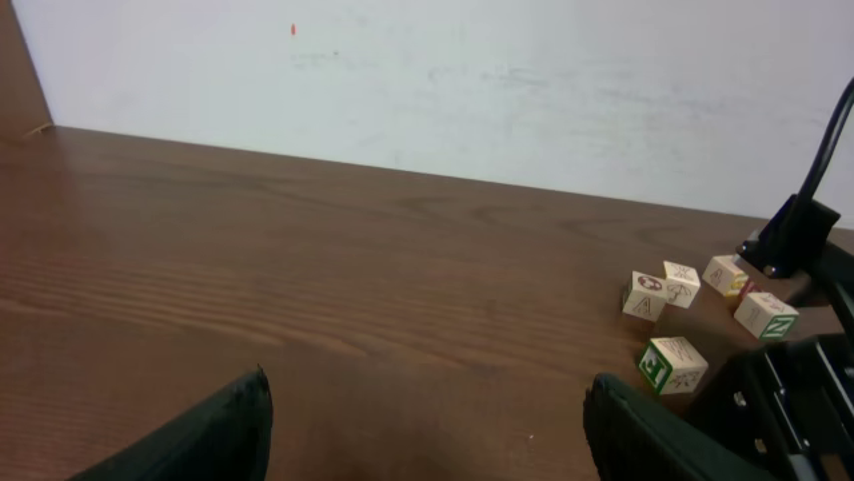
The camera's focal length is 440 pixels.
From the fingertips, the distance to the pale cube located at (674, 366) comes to 11 in.
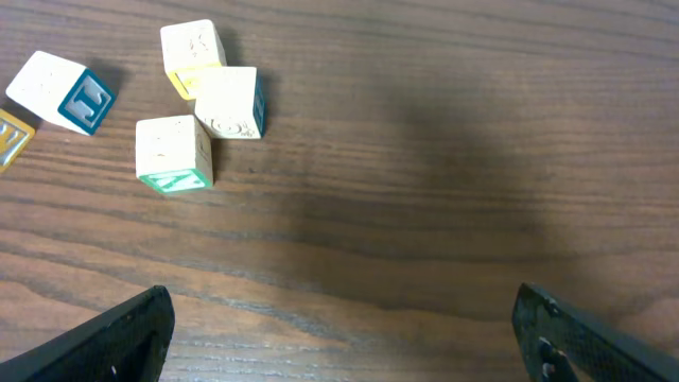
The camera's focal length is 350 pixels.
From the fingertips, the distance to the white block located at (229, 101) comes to 5 in.
